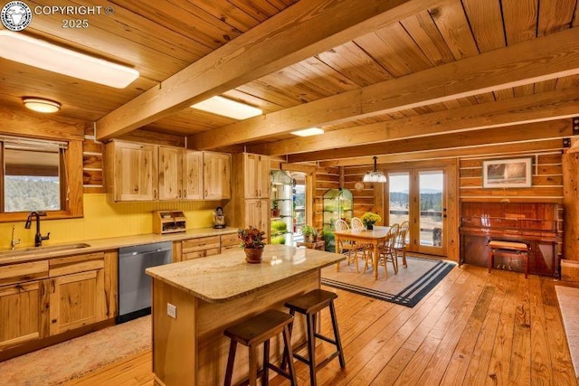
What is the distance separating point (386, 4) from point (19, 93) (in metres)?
3.14

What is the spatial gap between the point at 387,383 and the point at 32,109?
13.3 feet

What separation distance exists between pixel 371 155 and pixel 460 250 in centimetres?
286

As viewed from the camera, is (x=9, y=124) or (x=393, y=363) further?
(x=9, y=124)

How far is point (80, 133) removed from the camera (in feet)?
11.5

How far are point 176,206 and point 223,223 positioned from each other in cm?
80

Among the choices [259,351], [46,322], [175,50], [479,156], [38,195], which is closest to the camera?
[175,50]

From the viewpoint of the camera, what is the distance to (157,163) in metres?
3.92

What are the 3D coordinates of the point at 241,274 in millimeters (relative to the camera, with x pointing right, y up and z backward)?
(-365, -613, -2164)

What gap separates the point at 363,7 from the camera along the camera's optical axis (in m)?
1.20

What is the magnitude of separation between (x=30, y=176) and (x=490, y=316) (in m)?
5.66

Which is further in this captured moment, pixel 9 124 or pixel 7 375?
pixel 9 124

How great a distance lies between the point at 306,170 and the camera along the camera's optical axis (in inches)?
271

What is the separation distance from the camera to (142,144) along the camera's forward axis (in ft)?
12.3

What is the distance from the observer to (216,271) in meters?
2.23

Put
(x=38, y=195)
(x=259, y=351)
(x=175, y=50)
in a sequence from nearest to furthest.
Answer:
1. (x=175, y=50)
2. (x=259, y=351)
3. (x=38, y=195)

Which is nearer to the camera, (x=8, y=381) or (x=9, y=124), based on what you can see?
(x=8, y=381)

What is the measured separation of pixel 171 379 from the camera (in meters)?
2.06

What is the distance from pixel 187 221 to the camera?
14.9 ft

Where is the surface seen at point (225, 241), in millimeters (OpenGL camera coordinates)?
(-960, -735, -4324)

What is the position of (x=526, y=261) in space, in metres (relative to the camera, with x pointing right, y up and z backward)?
(4.08, -1.18, -4.93)

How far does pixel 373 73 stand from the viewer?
2223 mm

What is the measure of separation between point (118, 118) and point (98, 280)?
1.75 meters
